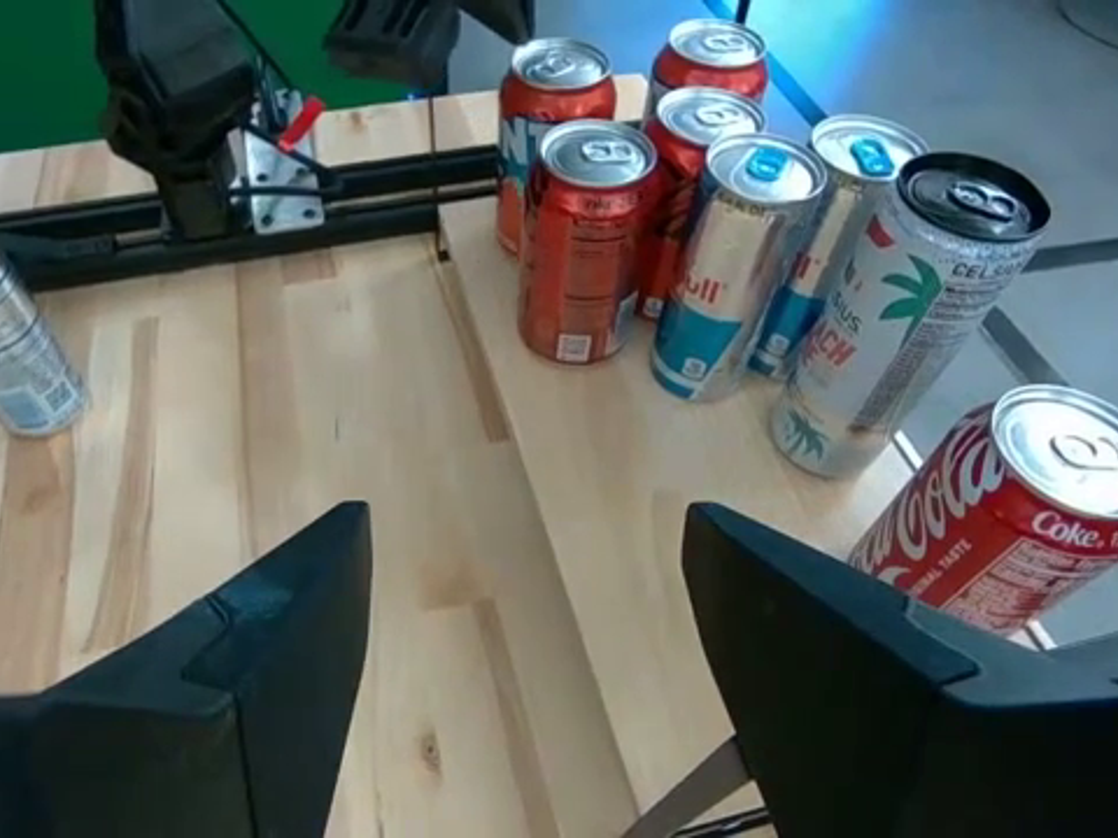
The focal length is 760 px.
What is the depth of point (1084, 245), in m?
1.84
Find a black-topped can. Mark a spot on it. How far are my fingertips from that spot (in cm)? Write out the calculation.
Where the fingertips would meet: pixel (547, 540), depth ~ 10.9 cm
Black-topped can: pixel (949, 240), depth ~ 26.9 cm
Ahead = object depth - fingertip depth = 26.9 - 10.9 = 16.0 cm
Right of the fingertips ~ 16.0 cm
Down from the fingertips ~ -8.0 cm
Distance = sqrt(ahead**2 + right**2 + down**2) = sqrt(16.0**2 + 16.0**2 + (-8.0)**2) = 24.0 cm
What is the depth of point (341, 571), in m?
0.09
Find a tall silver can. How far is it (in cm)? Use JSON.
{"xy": [865, 147], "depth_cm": 33.5}
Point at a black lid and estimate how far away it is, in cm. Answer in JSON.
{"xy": [963, 189], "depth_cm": 28.3}
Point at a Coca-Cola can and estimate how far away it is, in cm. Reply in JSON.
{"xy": [1030, 501], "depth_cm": 23.9}
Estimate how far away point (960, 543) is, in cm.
26.4
